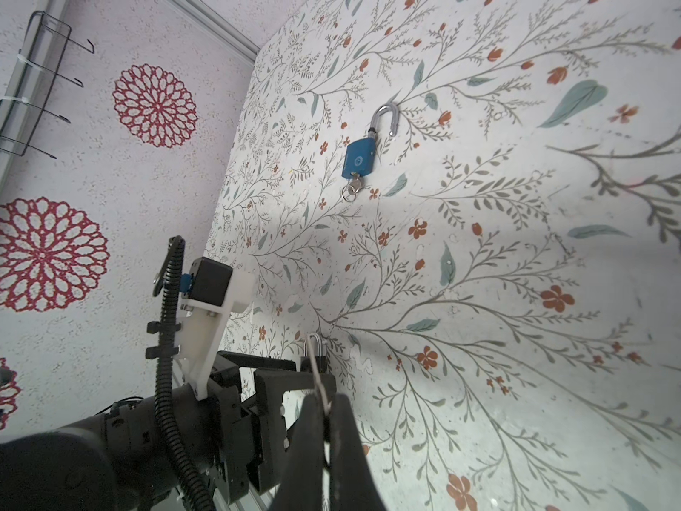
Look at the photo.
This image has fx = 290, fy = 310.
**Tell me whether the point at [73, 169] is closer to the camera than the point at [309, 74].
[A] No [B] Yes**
[A] No

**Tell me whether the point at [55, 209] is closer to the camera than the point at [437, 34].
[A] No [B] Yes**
[A] No

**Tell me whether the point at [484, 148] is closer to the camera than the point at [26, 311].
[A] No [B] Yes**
[B] Yes

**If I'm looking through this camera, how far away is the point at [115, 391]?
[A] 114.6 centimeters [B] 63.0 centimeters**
[B] 63.0 centimeters

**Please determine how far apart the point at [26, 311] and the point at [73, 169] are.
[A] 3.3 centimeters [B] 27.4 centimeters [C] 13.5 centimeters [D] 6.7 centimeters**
[B] 27.4 centimeters

